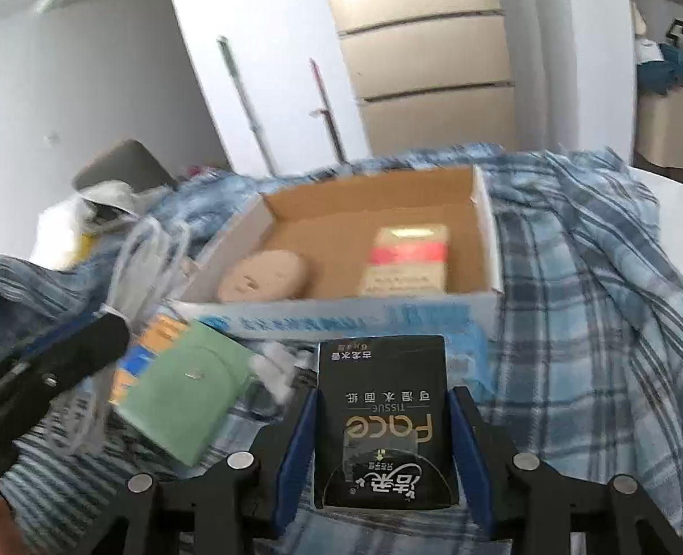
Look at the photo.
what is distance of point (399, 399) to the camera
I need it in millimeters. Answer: About 108 mm
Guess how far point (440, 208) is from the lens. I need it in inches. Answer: About 13.0 in
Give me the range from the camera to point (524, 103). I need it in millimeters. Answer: About 1332 mm
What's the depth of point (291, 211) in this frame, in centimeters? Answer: About 39.0 cm
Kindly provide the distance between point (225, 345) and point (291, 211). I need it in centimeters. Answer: About 19.4 cm
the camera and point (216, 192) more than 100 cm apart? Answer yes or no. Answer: No
